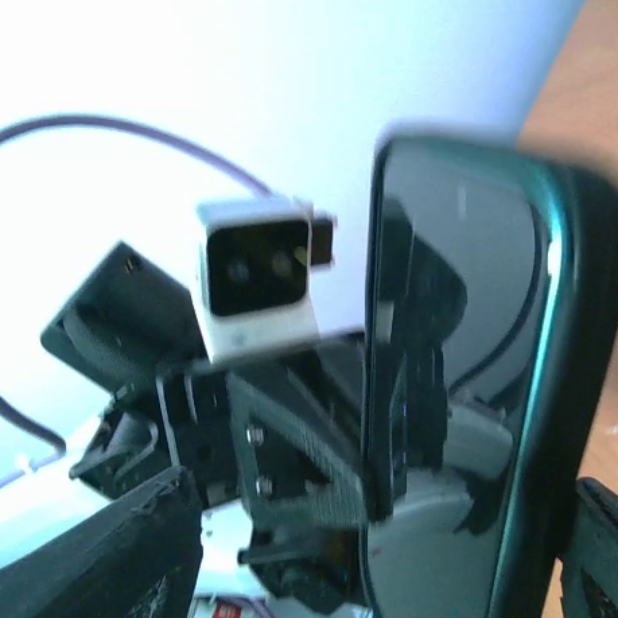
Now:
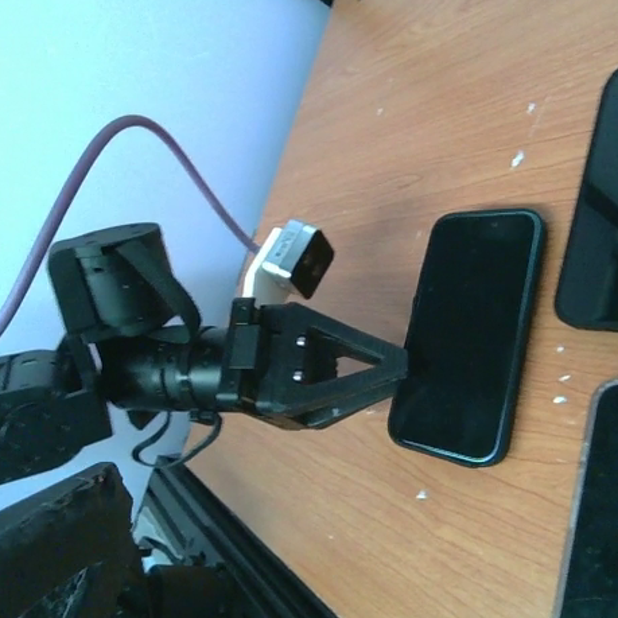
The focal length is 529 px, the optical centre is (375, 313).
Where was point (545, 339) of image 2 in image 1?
out of view
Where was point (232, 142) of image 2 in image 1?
[468, 116]
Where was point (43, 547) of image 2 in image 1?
on the gripper
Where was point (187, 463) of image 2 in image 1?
hidden
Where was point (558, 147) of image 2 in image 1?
out of view
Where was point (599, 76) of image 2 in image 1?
out of view
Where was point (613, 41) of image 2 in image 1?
out of view
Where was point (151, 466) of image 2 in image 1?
hidden
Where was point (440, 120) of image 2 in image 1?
out of view
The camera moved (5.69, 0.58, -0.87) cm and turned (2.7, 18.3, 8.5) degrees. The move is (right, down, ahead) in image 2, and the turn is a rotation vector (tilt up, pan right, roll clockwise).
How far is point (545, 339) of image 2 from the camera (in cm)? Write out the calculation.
Same point in image 1: out of view, so can't triangulate
Estimated depth ≈ 28.7 cm
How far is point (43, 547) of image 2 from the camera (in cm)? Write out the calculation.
Same point in image 1: it moves with the camera, so can't triangulate
Estimated depth ≈ 7.4 cm
